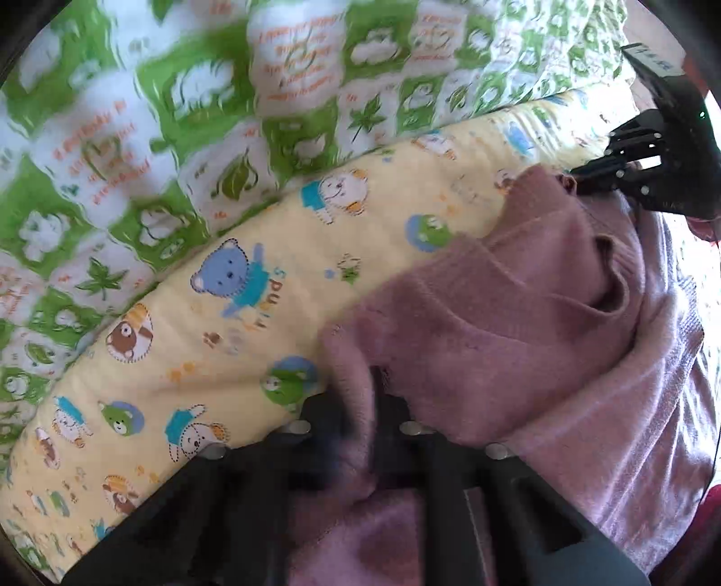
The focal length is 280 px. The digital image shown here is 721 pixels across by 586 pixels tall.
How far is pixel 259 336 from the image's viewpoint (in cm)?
10.6

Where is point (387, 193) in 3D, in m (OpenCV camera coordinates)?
(0.015, -0.050, 0.123)

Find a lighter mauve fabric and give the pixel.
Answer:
(632, 405)

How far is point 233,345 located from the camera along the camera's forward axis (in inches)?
4.07

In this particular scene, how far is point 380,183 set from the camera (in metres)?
0.123

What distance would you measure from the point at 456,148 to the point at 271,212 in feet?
0.356

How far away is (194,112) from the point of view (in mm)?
76

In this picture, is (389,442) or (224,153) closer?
(389,442)

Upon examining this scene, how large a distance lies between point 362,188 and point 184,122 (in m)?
0.086

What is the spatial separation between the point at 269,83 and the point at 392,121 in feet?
0.234

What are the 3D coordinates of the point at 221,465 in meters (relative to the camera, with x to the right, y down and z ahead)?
(-0.037, 0.045, 0.061)

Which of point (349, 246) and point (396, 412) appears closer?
point (396, 412)

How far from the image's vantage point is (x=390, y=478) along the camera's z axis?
0.066 m

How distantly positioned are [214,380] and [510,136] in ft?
0.765

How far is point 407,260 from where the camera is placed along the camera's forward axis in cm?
12.1

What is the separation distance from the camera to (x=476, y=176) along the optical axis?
0.443ft

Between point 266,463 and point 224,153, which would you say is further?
point 224,153

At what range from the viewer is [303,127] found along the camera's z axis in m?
0.107
